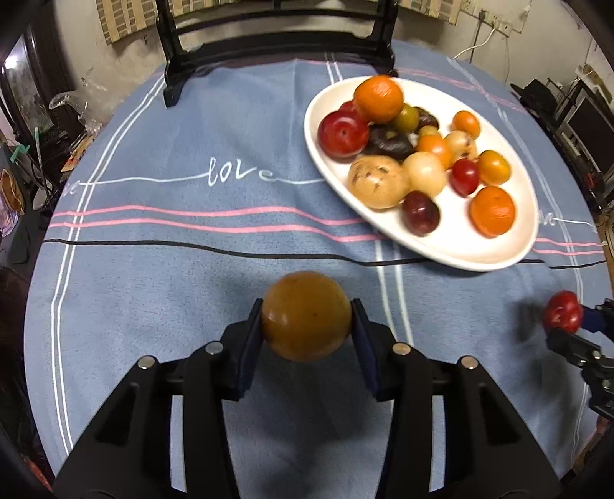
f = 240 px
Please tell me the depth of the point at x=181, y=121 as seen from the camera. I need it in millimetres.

Approximately 234 millimetres.

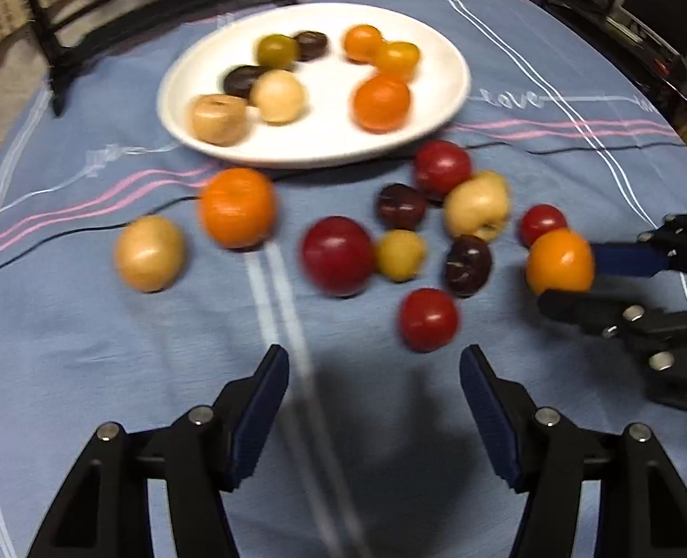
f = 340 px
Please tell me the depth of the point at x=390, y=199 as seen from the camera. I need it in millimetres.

Approximately 186 millimetres.

